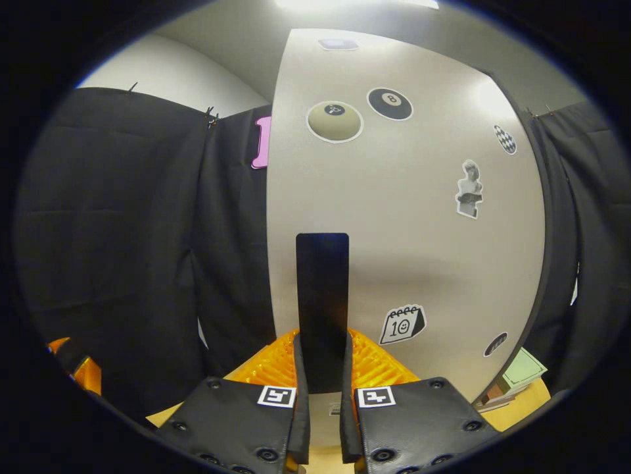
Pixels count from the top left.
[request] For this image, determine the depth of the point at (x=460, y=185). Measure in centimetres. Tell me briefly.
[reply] The camera is separated from the point at (x=460, y=185) by 17.7 cm.
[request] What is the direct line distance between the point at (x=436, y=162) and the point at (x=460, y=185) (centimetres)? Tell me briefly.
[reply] Straight-line distance, the point at (x=436, y=162) to the point at (x=460, y=185): 4.0 cm.
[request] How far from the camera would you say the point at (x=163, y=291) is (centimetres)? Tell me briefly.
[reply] In this image, the depth of the point at (x=163, y=291) is roughly 59.2 cm.
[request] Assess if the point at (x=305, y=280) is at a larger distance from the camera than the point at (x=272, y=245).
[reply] No.
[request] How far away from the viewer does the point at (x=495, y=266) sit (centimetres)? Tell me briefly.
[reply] The point at (x=495, y=266) appears at a camera distance of 17.7 cm.
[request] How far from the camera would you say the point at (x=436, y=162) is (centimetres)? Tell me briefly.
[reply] Along the camera's viewing axis, the point at (x=436, y=162) is 17.1 cm out.
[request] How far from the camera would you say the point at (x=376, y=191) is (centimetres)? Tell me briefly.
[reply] From the viewpoint of this photo, the point at (x=376, y=191) is 16.4 cm away.
